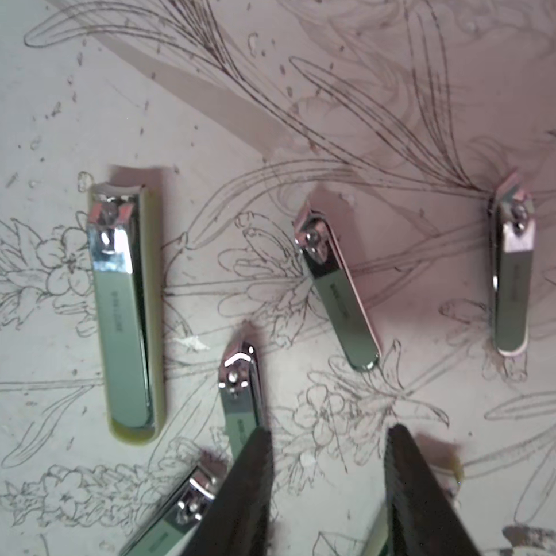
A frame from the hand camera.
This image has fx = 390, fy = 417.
> If the camera pans right, will the large clipper located at (124, 304) drift toward the middle of the frame?
A) no B) yes
A) no
> If I drag the large clipper located at (124, 304) straight away from the small clipper located at (240, 393), which way does it move in the image, right or left?
A) right B) left
B) left
> If you spun the picture half a turn, which of the large clipper located at (124, 304) or the small clipper located at (240, 393) would sit lower in the frame?
A) the large clipper B) the small clipper
A) the large clipper
> If a horizontal line sweeps down the photo from its top edge, which would it touch first, the large clipper located at (124, 304) or the small clipper located at (240, 393)?
A) the small clipper B) the large clipper
B) the large clipper
